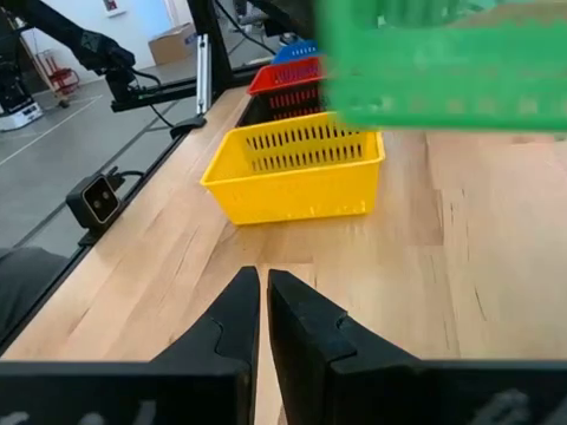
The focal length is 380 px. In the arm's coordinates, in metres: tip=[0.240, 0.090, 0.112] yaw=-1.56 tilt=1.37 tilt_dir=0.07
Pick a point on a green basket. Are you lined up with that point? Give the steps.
Green basket: pixel (434, 65)
Spot straight below the gripper: below the image
Offset right in the image ≈ 0.064 m
Offset up in the image ≈ 0.044 m
Image right, in the arm's axes = (cos(yaw), sin(yaw)) = (cos(-1.56), sin(-1.56)) = (0.011, -1.000)
Image up, in the arm's axes = (-sin(yaw), cos(yaw)) = (1.000, 0.011)
Move = offset right * image right + offset up * image up = 0.064 * (0.011, -1.000) + 0.044 * (1.000, 0.011) = (0.045, -0.064) m
Goal = tip + move = (0.240, 0.090) + (0.045, -0.064) = (0.285, 0.026) m
Length of the move = sqrt(0.045^2 + (-0.064)^2) = 0.078 m
Lined up (within 0.02 m)? 0.078 >= 0.02, so no
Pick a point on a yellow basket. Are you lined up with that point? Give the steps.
Yellow basket: pixel (271, 157)
Spot straight below the gripper: below the image
Offset right in the image ≈ 0.004 m
Offset up in the image ≈ 0.302 m
Image right, in the arm's axes = (cos(yaw), sin(yaw)) = (cos(-1.56), sin(-1.56)) = (0.011, -1.000)
Image up, in the arm's axes = (-sin(yaw), cos(yaw)) = (1.000, 0.011)
Move = offset right * image right + offset up * image up = 0.004 * (0.011, -1.000) + 0.302 * (1.000, 0.011) = (0.302, -0.001) m
Goal = tip + move = (0.240, 0.090) + (0.302, -0.001) = (0.542, 0.089) m
Length of the move = sqrt(0.302^2 + (-0.001)^2) = 0.302 m
Lined up (within 0.02 m)? 0.302 >= 0.02, so no
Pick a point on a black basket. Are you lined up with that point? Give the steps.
Black basket: pixel (297, 100)
Spot straight below the gripper: below the image
Offset right in the image ≈ 0.052 m
Offset up in the image ≈ 0.413 m
Image right, in the arm's axes = (cos(yaw), sin(yaw)) = (cos(-1.56), sin(-1.56)) = (0.011, -1.000)
Image up, in the arm's axes = (-sin(yaw), cos(yaw)) = (1.000, 0.011)
Move = offset right * image right + offset up * image up = 0.052 * (0.011, -1.000) + 0.413 * (1.000, 0.011) = (0.414, -0.047) m
Goal = tip + move = (0.240, 0.090) + (0.414, -0.047) = (0.654, 0.043) m
Length of the move = sqrt(0.414^2 + (-0.047)^2) = 0.417 m
Lined up (within 0.02 m)? 0.417 >= 0.02, so no
